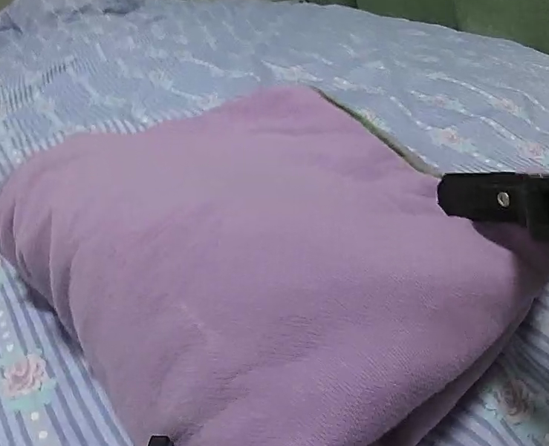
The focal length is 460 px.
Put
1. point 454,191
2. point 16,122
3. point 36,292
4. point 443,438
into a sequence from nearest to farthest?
point 443,438
point 454,191
point 36,292
point 16,122

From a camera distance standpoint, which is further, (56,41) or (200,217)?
(56,41)

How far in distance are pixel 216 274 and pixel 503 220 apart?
93mm

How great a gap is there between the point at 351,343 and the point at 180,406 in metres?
0.048

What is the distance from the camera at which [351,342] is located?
0.377ft

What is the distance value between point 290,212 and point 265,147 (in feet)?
0.184

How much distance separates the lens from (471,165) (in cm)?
23.3

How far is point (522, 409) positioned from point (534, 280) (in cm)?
4.3

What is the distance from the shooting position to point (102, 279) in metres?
0.145

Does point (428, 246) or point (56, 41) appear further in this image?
point (56, 41)

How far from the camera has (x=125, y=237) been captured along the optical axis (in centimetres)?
14.8

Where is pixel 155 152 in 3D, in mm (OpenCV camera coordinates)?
(-50, -32, 194)

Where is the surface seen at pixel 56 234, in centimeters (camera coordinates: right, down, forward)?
(-8.4, 0.1, 16.6)

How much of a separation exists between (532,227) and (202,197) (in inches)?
4.14

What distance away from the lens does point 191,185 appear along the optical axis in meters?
0.164

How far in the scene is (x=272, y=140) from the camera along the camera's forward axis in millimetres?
200

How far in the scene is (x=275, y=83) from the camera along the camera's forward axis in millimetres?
347

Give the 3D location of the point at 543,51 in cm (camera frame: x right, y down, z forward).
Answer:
(77.0, -54.4, 109.7)

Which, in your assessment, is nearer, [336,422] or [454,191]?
[336,422]

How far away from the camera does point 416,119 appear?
0.922 ft

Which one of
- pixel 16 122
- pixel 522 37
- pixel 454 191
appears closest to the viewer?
pixel 454 191

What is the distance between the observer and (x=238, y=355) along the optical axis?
114 millimetres

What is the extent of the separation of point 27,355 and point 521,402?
18.9 cm
